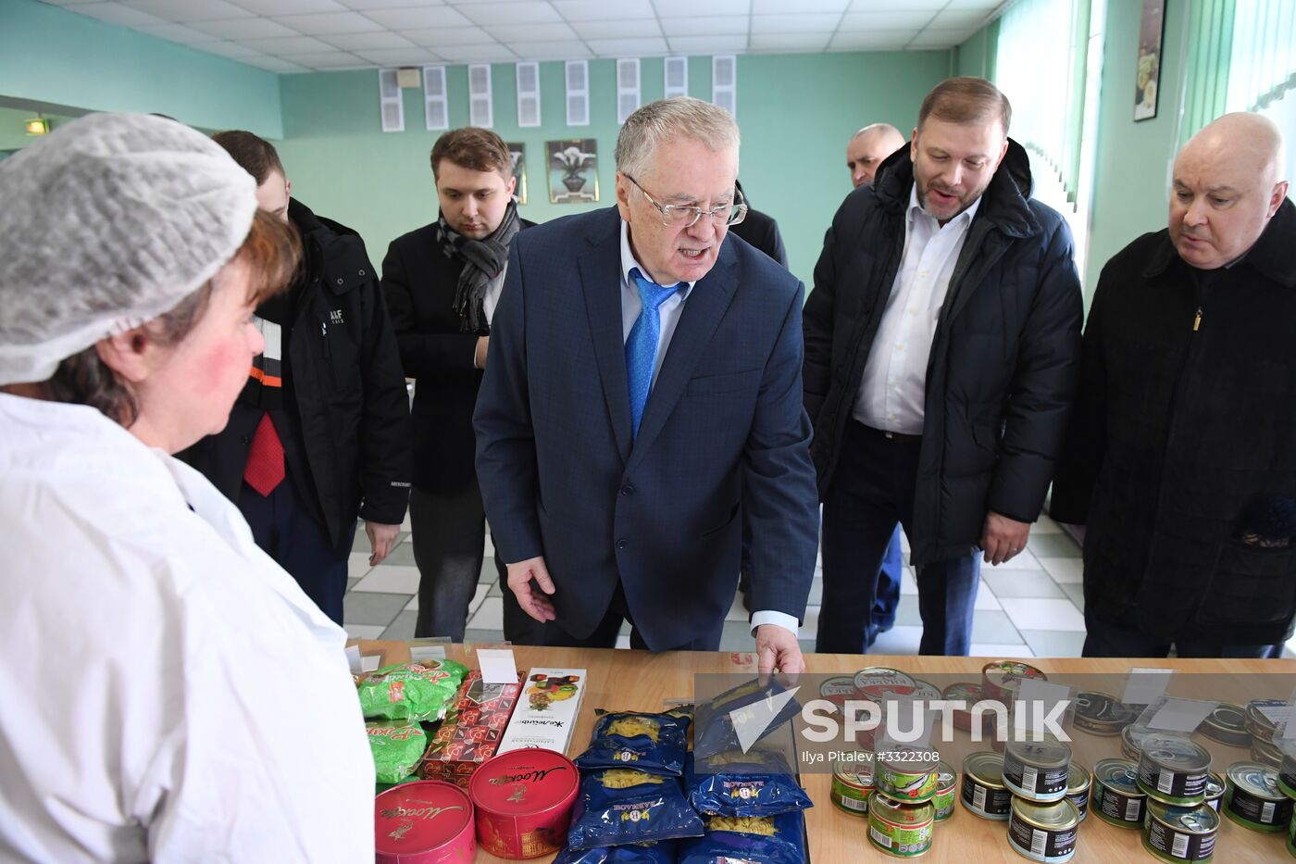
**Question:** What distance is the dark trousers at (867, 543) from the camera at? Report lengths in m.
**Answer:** 2.41m

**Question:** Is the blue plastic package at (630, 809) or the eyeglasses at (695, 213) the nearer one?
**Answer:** The blue plastic package

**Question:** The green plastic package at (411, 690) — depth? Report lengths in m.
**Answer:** 1.51m

